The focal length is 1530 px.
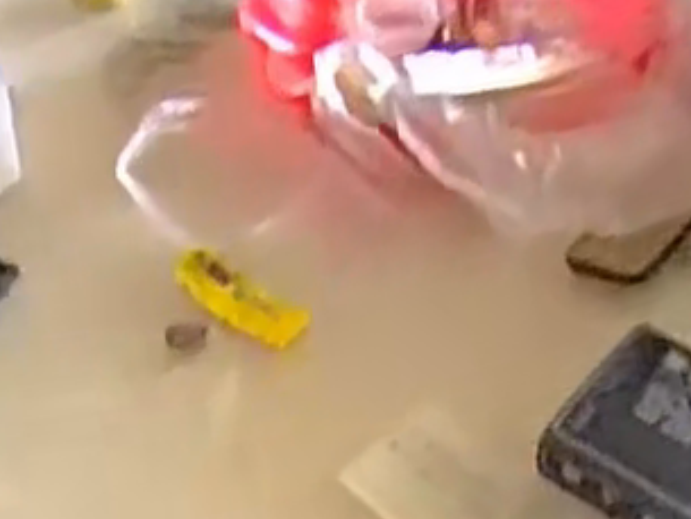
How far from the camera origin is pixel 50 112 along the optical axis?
0.773 metres

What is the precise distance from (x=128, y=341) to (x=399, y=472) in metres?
0.136

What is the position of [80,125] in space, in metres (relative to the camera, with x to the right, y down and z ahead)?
(-0.132, -0.067, 0.760)

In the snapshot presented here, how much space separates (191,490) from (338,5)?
1.011ft

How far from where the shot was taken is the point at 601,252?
66.2cm

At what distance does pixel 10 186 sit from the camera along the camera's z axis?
28.46 inches

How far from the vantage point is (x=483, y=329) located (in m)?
0.640

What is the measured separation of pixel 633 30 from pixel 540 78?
0.267 feet

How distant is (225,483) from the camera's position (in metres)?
0.602

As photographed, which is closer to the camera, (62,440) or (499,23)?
(62,440)

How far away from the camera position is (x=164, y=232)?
692mm

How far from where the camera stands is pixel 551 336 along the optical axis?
0.638 metres

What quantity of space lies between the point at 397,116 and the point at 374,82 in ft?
0.060

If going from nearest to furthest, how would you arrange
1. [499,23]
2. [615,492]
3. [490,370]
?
[615,492]
[490,370]
[499,23]

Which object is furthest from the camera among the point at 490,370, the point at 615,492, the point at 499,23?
the point at 499,23

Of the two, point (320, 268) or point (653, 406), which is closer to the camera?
point (653, 406)

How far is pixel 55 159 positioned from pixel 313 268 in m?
0.152

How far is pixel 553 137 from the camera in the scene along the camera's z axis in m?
0.674

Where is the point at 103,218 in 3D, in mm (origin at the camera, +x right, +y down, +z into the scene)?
(-112, -19, 702)

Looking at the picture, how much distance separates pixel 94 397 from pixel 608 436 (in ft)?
0.691

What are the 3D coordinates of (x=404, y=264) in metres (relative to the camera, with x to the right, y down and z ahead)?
(0.025, 0.002, 0.667)

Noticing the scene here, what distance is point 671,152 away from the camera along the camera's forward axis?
0.668 metres

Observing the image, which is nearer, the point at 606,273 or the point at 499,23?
the point at 606,273
